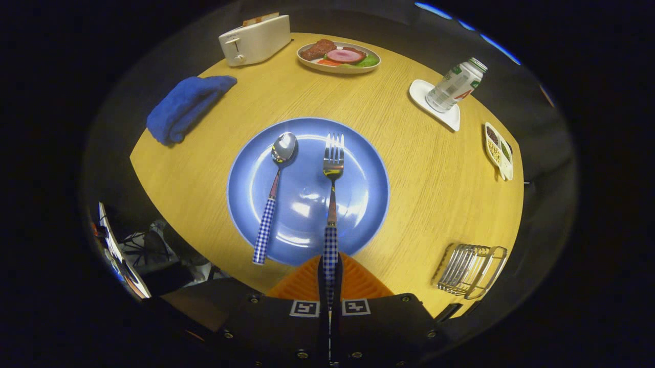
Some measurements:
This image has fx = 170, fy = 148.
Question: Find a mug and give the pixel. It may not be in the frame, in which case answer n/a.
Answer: n/a

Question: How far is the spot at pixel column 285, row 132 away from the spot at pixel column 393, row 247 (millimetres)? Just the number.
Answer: 241

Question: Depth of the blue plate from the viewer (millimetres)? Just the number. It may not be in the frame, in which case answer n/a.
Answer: 218

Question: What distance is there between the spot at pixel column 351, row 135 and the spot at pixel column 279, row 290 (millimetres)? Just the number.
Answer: 217

